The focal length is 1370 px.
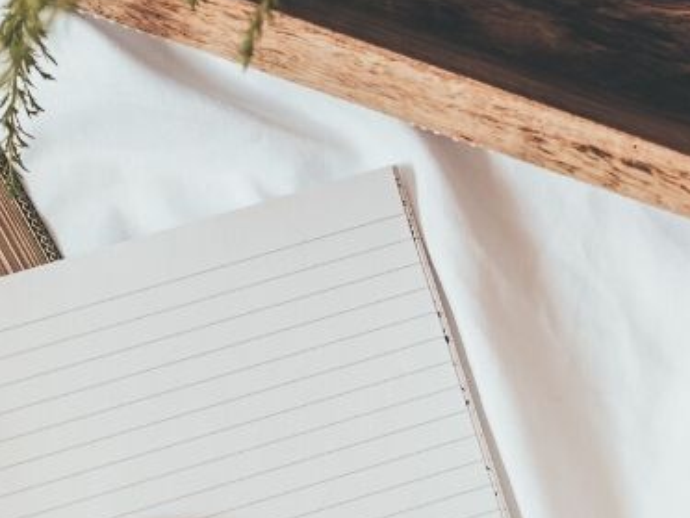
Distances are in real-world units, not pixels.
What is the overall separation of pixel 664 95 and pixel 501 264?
0.44 feet

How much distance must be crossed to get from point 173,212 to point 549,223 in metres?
0.20

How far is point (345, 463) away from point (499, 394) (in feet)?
0.29

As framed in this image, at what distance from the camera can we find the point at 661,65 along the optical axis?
649 mm

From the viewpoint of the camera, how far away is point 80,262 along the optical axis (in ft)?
2.32

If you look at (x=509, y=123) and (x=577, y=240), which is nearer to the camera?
(x=509, y=123)

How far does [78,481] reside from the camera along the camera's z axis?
0.70 m

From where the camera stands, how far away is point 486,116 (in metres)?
0.62

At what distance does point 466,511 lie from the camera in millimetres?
723

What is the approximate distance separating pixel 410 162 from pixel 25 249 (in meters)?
0.21

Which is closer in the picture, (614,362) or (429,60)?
(429,60)

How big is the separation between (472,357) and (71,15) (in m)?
0.28

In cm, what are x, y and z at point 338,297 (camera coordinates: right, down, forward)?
(0, 2, 72)

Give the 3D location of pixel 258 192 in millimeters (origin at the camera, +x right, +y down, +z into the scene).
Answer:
(-46, -36, 738)

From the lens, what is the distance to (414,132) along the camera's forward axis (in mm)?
723

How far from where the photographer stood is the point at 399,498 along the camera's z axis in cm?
72

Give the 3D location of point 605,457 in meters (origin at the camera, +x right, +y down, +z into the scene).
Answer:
(0.14, 0.10, 0.74)

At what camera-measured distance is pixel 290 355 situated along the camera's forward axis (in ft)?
2.35

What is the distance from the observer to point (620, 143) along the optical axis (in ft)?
1.98
